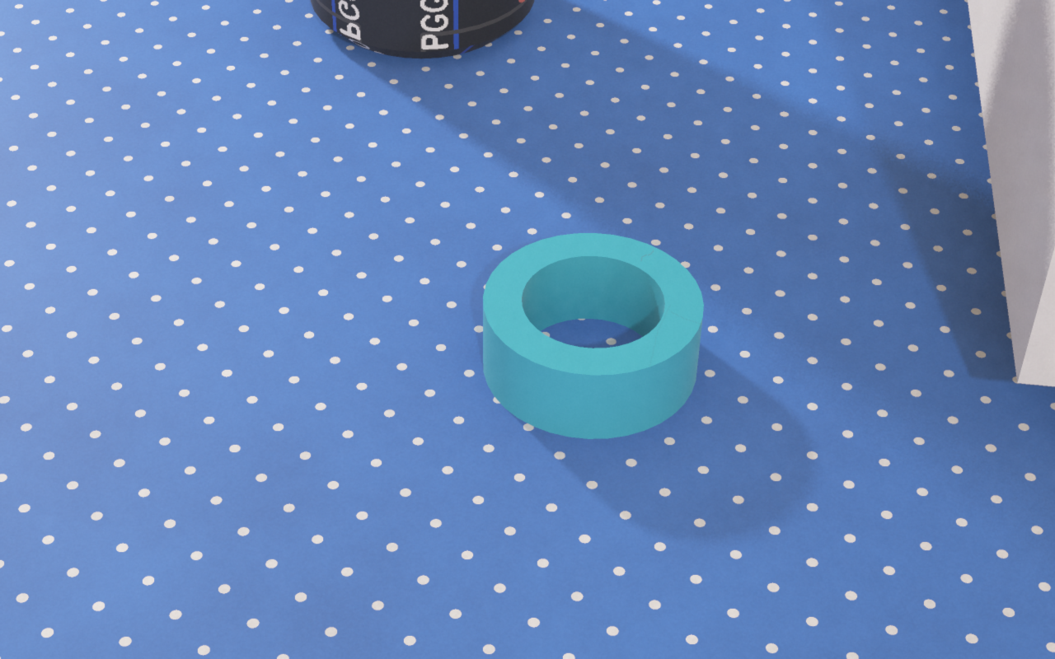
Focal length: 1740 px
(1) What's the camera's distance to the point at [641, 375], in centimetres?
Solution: 37.3 cm.
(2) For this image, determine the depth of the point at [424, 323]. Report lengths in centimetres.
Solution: 41.1 cm.
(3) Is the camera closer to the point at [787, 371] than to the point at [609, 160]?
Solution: Yep.
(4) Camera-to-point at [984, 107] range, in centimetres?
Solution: 44.4 cm.
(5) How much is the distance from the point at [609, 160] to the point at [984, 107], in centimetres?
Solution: 9.7 cm.
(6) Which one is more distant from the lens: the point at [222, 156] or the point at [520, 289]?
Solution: The point at [222, 156].
